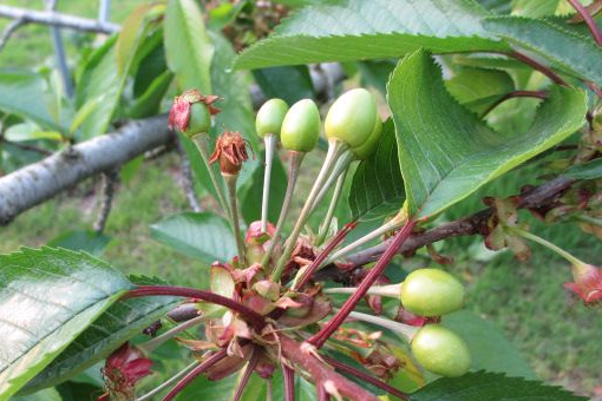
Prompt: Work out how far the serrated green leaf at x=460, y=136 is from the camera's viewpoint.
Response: 21.7 centimetres

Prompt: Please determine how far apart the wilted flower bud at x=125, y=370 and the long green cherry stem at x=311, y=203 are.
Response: 5.3 centimetres

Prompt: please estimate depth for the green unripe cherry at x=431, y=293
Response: 19.6 centimetres

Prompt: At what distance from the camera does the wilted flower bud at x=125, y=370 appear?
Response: 21.1 centimetres

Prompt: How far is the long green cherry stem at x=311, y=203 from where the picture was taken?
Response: 21.5 centimetres

